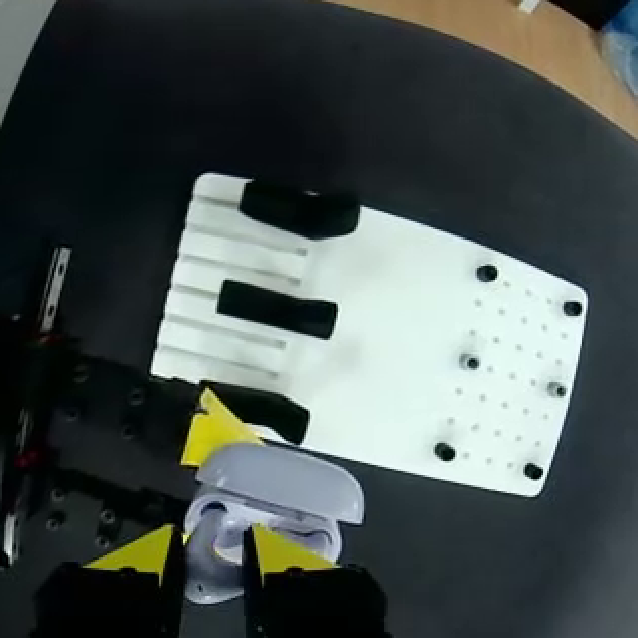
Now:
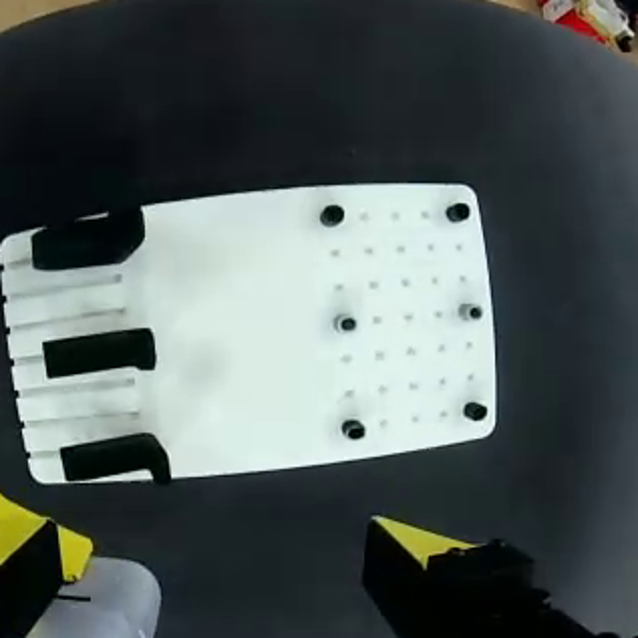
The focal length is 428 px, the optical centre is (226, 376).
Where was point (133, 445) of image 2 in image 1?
[269, 401]
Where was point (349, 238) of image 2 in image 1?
[491, 296]
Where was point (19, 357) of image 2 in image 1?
[179, 283]
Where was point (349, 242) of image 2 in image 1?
[490, 299]
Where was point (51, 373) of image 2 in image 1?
[219, 309]
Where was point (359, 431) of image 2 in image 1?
[446, 454]
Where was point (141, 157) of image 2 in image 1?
[349, 159]
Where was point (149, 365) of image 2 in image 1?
[323, 335]
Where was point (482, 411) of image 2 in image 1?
[538, 474]
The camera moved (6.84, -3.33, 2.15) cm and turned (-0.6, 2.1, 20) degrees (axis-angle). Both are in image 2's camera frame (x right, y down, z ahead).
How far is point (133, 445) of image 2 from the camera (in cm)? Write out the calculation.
In image 1: (269, 401)
Lens distortion: small
With the camera's turn undone = (269, 401) rotated by (0.6, -2.1, -20) degrees = (259, 383)
Parallax in x = 259 - 133 = 126 px
Pixels from centre = 259 - 226 = 33 px
Depth = (focal length · move right - pixels from centre · move ahead) / parallax = (428 · 6.84 - 33 · 2.15) / 126 = (2927.52 - 70.95) / 126 = 2856.57 / 126 = 22.7 cm
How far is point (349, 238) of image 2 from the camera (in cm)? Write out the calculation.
In image 1: (491, 296)
Lens distortion: too large to triangulate
Depth by eye ≈ 22.2 cm
